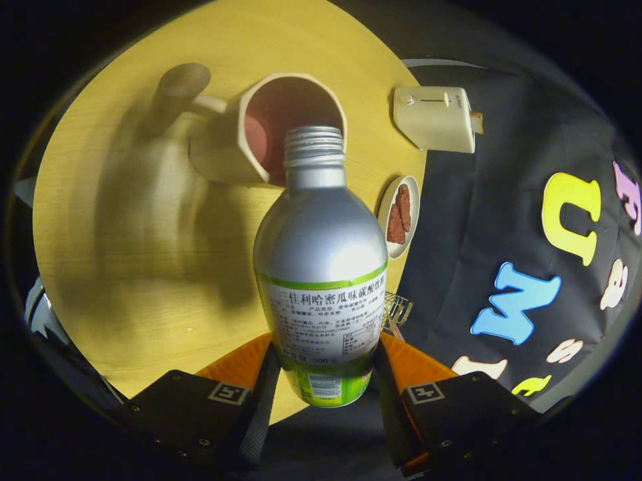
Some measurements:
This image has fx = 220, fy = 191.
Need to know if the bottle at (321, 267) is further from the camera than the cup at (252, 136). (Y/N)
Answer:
N
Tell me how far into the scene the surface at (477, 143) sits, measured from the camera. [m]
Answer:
0.516 m
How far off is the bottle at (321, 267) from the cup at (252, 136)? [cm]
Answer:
18.9 cm
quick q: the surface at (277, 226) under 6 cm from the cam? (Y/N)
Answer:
N
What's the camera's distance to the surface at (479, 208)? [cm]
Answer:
54.8 cm
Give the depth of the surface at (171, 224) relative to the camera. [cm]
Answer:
17.5 cm
